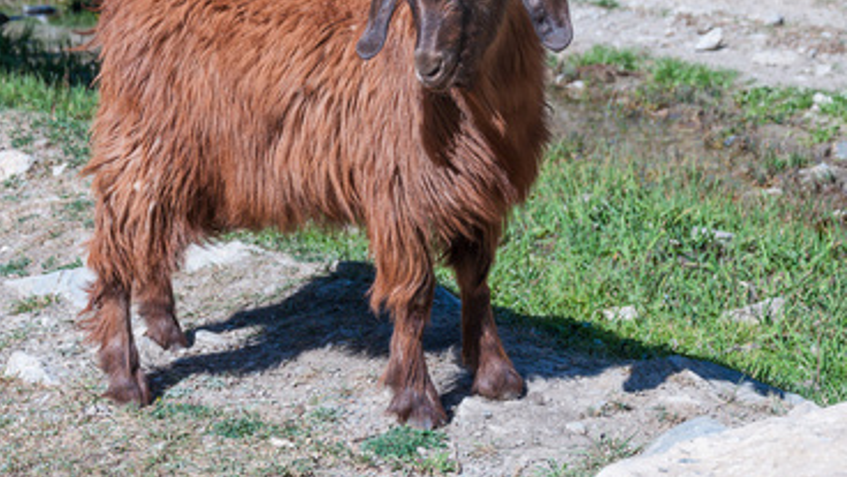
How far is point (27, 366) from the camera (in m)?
4.988
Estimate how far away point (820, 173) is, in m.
8.422
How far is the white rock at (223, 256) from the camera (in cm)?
638.7
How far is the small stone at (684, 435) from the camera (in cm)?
428.1
